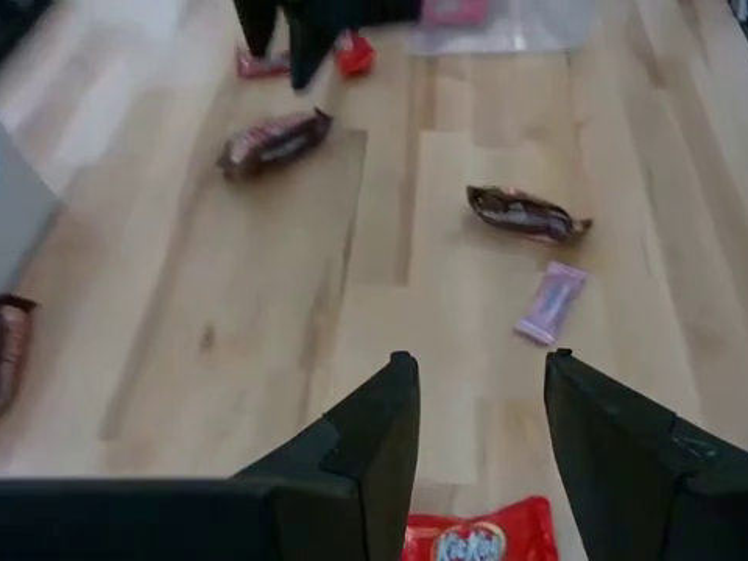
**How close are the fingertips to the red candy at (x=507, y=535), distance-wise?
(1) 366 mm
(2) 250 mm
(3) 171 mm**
3

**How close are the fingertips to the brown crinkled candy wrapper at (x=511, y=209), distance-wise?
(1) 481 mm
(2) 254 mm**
2

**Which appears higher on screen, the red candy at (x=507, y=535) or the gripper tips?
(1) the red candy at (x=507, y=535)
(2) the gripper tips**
2

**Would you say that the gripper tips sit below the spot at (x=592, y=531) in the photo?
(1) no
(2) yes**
1

